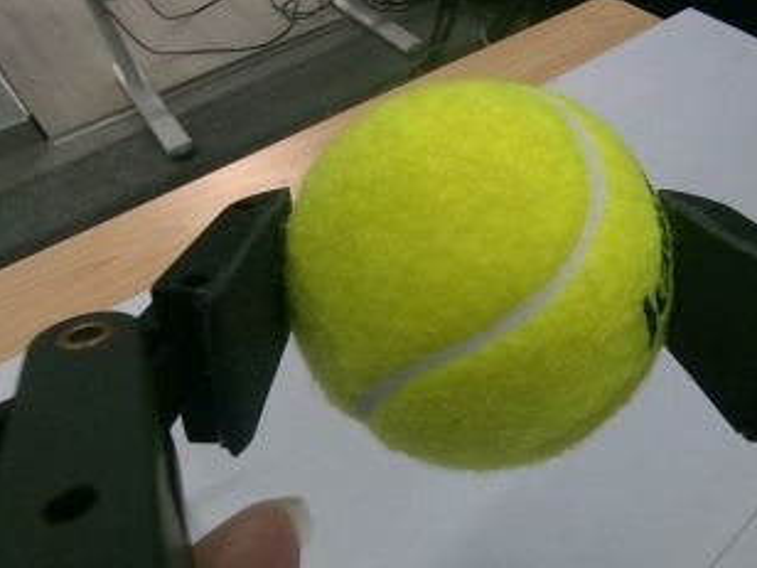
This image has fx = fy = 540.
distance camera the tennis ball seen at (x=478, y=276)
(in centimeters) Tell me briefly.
Measured from the camera, the tennis ball seen at (x=478, y=276) is 7.9 centimeters away.
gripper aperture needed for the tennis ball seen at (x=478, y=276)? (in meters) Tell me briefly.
Side to side, the width of the tennis ball seen at (x=478, y=276) is about 0.068 meters.
